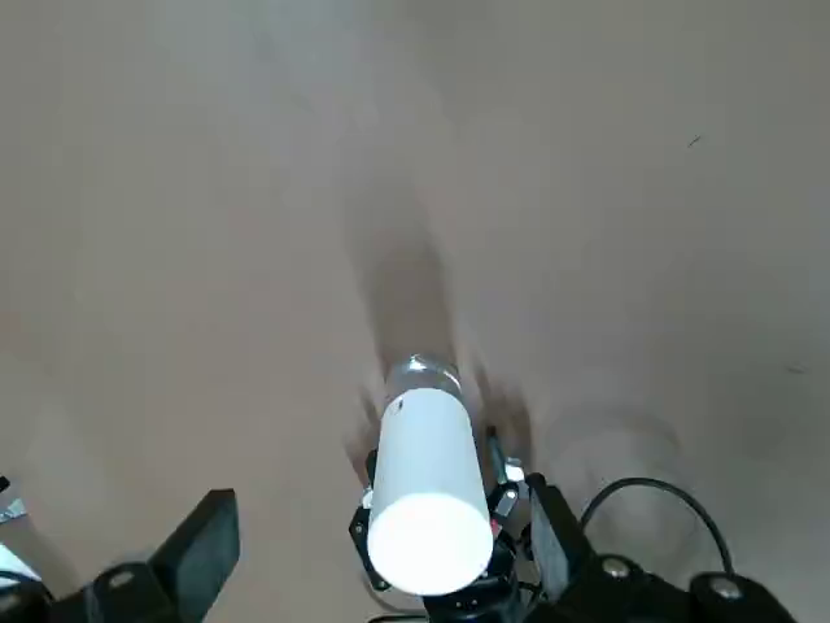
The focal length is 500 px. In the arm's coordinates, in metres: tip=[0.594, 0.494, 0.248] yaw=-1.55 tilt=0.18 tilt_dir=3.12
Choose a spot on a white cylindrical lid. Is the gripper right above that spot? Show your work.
White cylindrical lid: at (431, 532)
Where the gripper would land: (408, 297)
Offset right in the picture ≈ 0.014 m
Offset up in the picture ≈ -0.062 m
Picture right, in the arm's axes = (cos(yaw), sin(yaw)) = (cos(-1.55), sin(-1.55)) = (0.021, -1.000)
Picture up, in the arm's axes = (-sin(yaw), cos(yaw)) = (1.000, 0.021)
Move = offset right · picture right + offset up · picture up = 0.014 · (0.021, -1.000) + (-0.062) · (1.000, 0.021) = (-0.062, -0.015) m
Goal = tip + move = (0.594, 0.494) + (-0.062, -0.015) = (0.532, 0.479) m
Distance to move = √((-0.062)² + (-0.015)²) = 0.064 m
Lined up (within 0.02 m)? 0.064 ≥ 0.02, so no
